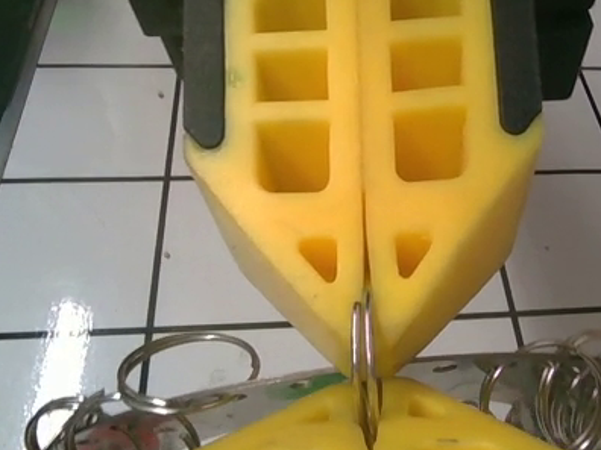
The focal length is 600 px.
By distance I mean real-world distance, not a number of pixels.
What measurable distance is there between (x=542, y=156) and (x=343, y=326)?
1.172 feet

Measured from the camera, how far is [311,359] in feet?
1.04

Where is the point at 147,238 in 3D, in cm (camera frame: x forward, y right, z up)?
(35.7, -8.7, -0.8)

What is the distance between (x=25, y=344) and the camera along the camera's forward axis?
324 mm

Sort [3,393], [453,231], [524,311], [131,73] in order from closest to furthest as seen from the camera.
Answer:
[453,231] → [3,393] → [524,311] → [131,73]

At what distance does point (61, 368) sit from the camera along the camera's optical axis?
12.47 inches

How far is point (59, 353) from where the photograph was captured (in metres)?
0.32

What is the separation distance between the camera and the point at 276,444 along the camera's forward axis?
0.241 ft

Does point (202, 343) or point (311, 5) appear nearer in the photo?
point (311, 5)

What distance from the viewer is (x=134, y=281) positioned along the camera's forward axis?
34.2 centimetres

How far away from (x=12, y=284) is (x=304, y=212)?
0.30 metres

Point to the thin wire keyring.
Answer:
(363,352)

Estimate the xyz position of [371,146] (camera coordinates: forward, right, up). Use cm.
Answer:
(8.2, 1.0, 1.1)

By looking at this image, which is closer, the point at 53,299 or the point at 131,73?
the point at 53,299

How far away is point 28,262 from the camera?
348mm

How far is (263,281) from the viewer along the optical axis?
0.300 feet

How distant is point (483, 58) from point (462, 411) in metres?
0.05
